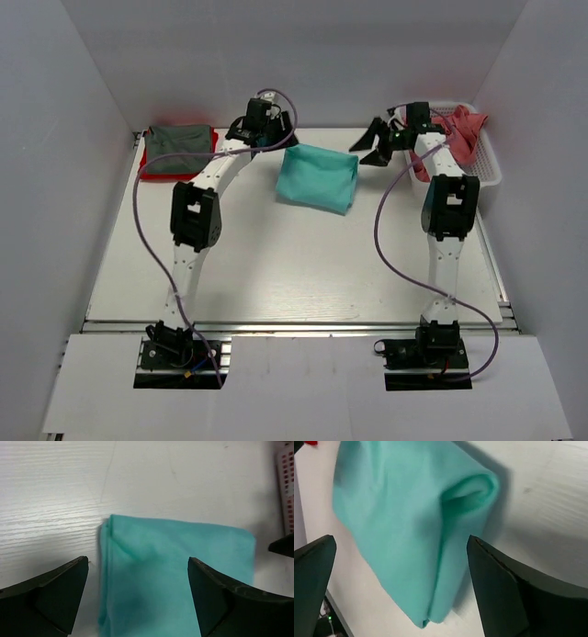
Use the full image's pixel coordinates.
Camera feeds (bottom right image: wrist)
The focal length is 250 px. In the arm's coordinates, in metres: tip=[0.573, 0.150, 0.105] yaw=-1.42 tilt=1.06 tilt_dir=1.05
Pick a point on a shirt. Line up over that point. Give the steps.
Shirt: at (411, 527)
Going straight down, the gripper lands at: (474, 519)
Offset right in the picture: about -0.044 m
Offset up in the picture: about -0.015 m
Picture right, in the arm's axes = (cos(yaw), sin(yaw)) = (cos(-1.42), sin(-1.42)) = (0.150, -0.989)
Picture up, in the arm's axes = (-sin(yaw), cos(yaw)) = (0.989, 0.150)
Move = offset right * picture right + offset up * picture up = -0.044 * (0.150, -0.989) + (-0.015) * (0.989, 0.150) = (-0.021, 0.041) m
Goal = tip + move = (0.573, 0.150) + (-0.021, 0.041) = (0.552, 0.191) m
Length of the move = sqrt((-0.021)^2 + 0.041^2) = 0.046 m
Lined up already (within 0.02 m)? 0.046 >= 0.02, so no
